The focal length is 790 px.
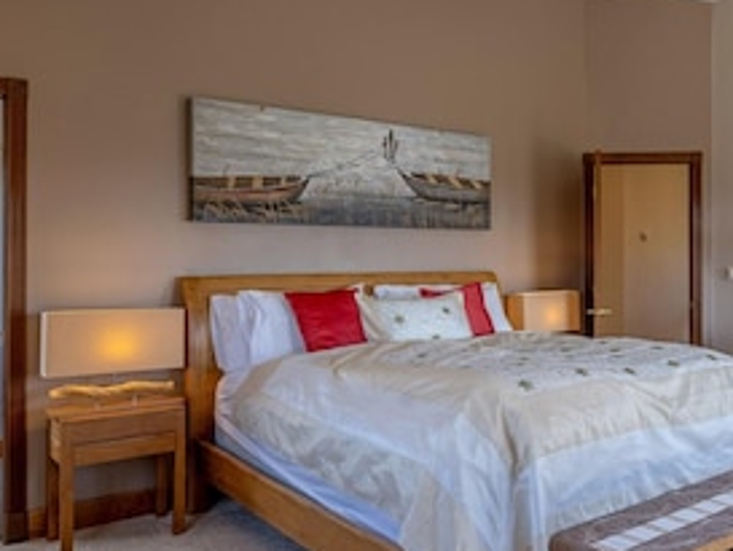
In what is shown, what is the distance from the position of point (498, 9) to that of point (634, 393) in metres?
3.39

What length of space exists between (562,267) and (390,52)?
2.00m

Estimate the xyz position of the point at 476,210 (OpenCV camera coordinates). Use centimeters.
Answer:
(76, -43, 521)

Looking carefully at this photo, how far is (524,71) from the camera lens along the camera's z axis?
17.8 ft

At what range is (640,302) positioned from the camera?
6.50 meters

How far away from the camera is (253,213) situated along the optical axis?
4490mm

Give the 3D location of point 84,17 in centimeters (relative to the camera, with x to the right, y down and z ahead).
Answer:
(-133, -126, 408)

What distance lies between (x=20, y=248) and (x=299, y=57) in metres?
1.78

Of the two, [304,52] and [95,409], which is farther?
[304,52]

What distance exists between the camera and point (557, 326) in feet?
17.3

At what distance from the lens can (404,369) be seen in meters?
3.15

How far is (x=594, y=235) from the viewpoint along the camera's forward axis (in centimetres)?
543

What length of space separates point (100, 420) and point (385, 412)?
149 centimetres

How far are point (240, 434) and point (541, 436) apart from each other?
177cm

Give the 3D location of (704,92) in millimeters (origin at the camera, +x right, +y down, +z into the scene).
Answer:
(2537, -1369, 5533)

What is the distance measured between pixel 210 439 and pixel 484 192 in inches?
92.6

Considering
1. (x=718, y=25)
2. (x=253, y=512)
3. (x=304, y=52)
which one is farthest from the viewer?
(x=718, y=25)

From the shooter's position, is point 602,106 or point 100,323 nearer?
point 100,323

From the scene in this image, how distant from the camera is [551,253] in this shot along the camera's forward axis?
561 cm

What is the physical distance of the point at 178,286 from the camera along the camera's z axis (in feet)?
14.1

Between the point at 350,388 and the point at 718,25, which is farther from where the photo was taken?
the point at 718,25

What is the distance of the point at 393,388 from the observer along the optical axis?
290 centimetres

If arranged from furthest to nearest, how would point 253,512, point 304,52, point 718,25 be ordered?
point 718,25
point 304,52
point 253,512
